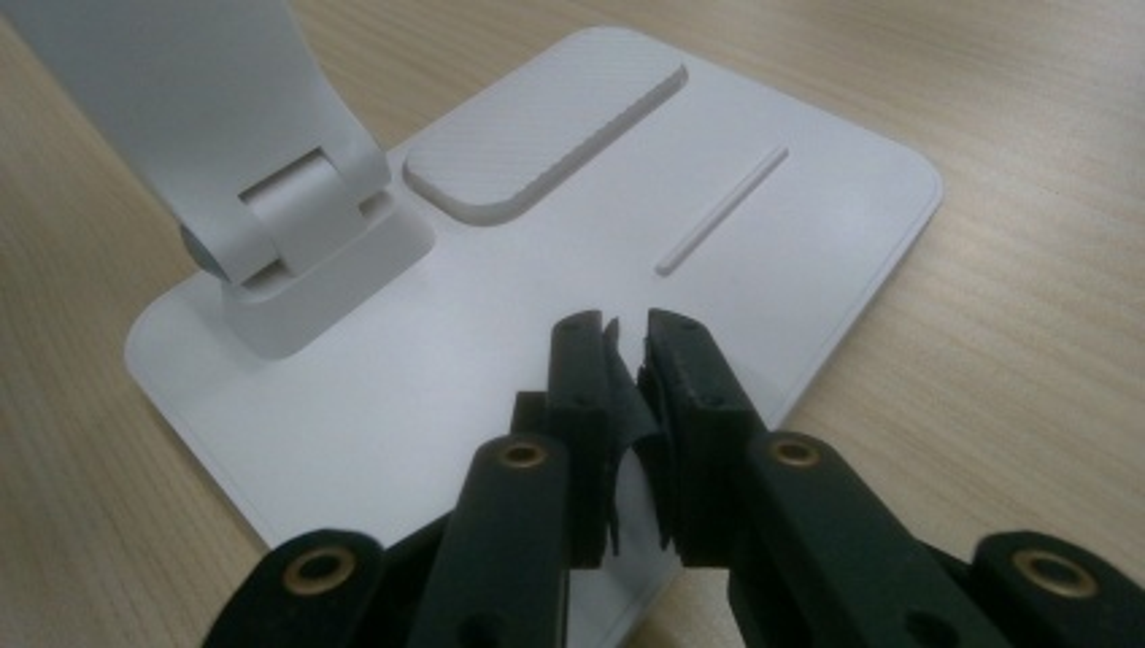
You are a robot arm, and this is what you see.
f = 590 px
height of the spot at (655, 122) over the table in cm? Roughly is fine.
Its height is 2cm.
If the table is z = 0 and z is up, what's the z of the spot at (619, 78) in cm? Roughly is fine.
It's 2cm up.
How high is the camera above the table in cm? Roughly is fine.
It's 11cm up.
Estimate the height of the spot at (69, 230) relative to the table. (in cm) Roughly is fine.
Its height is 0cm.
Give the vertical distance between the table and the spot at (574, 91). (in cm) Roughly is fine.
Its height is 2cm.
